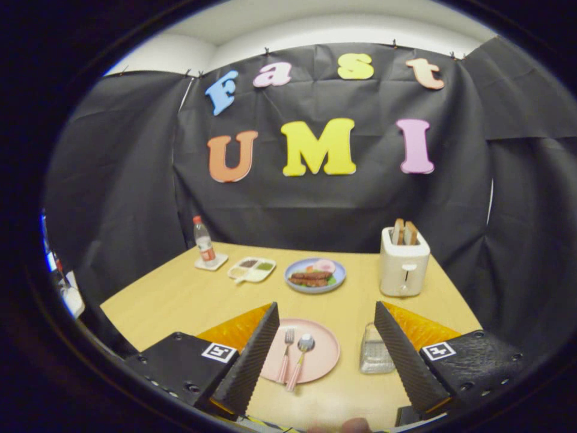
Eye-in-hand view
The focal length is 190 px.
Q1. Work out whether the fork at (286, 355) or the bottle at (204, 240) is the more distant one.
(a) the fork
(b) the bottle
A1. (b)

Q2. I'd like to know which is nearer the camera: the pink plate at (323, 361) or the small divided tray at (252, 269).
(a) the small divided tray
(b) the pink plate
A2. (b)

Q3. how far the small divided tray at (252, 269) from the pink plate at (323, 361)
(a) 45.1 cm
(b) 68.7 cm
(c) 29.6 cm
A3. (a)

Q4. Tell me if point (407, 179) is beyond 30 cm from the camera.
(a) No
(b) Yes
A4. (b)

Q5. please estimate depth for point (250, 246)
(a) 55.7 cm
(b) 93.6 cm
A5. (b)

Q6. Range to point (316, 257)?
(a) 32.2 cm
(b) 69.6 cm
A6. (b)

